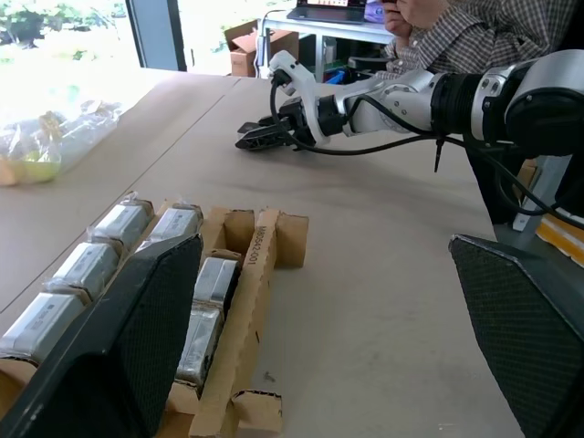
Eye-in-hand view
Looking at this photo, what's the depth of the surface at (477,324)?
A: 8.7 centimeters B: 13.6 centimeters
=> A
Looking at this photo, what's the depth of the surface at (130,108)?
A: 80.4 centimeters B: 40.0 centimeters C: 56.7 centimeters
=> C
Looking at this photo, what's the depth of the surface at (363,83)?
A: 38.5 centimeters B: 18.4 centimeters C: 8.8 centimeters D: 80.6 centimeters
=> A
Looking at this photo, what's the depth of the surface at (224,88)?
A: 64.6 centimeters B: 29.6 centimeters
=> A
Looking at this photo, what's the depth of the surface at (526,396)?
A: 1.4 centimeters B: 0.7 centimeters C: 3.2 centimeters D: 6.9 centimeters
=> D
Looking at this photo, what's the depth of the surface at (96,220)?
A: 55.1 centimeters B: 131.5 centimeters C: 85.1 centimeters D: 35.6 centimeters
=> D
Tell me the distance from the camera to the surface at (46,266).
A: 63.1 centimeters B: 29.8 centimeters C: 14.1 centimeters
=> B
